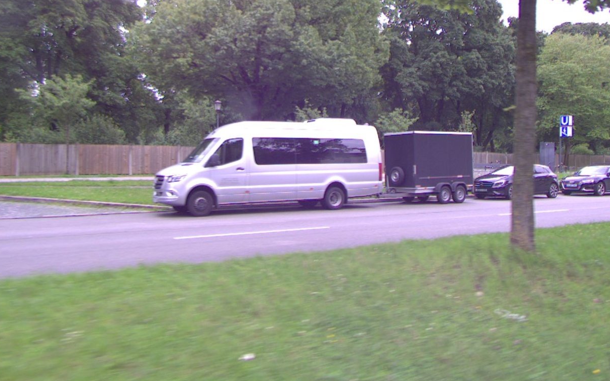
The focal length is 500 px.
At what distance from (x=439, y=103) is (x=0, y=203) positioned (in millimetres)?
43403

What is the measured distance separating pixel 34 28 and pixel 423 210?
89.5 ft

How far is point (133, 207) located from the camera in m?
14.7

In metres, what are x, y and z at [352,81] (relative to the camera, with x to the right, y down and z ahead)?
(2.34, -5.14, 24.00)

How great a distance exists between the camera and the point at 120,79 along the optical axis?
33702 mm

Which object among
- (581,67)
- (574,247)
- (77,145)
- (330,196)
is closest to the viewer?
(574,247)

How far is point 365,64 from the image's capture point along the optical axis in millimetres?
22084

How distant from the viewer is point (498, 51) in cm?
4621

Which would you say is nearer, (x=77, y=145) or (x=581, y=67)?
(x=77, y=145)

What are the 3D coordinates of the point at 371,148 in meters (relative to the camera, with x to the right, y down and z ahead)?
(2.18, -1.34, 16.44)

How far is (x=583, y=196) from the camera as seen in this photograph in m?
18.8

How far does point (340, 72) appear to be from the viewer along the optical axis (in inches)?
910

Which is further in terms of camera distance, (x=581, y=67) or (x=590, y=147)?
(x=590, y=147)

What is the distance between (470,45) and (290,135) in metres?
36.9

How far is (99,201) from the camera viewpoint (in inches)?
622

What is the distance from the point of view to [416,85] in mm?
44904

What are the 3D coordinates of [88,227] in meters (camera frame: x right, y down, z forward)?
(-4.46, 0.71, 10.33)

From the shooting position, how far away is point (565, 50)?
4684 cm

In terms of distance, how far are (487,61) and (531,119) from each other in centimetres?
4710

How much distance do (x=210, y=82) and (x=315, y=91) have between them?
6.47m

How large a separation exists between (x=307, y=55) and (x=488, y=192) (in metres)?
9.81

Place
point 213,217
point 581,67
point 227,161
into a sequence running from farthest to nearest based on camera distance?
point 581,67 > point 227,161 > point 213,217
